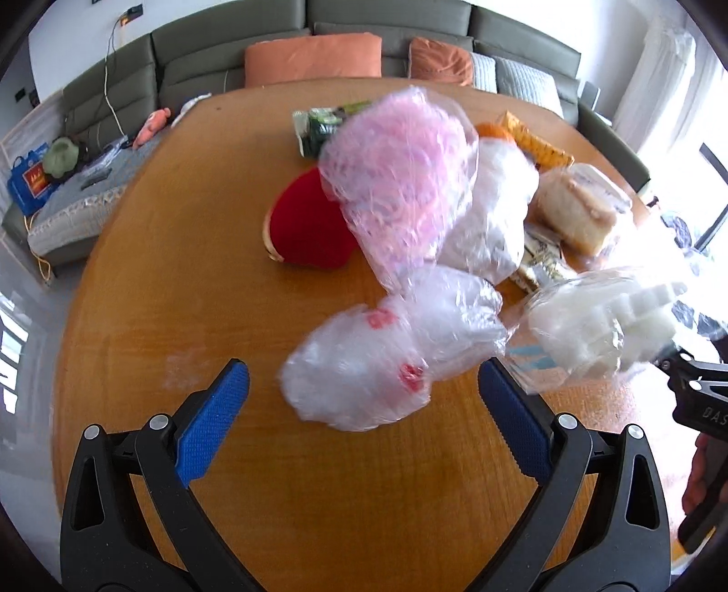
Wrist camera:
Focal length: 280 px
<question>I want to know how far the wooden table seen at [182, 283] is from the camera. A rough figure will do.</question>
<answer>Its depth is about 16cm.</answer>
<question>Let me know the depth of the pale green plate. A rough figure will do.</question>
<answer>I can't spot any pale green plate.</answer>
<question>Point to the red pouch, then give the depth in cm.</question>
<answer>[310, 228], 15cm</answer>
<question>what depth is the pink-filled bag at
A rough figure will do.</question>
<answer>Estimated at 13cm.</answer>
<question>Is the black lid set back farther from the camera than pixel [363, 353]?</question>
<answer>I can't see the black lid here.</answer>
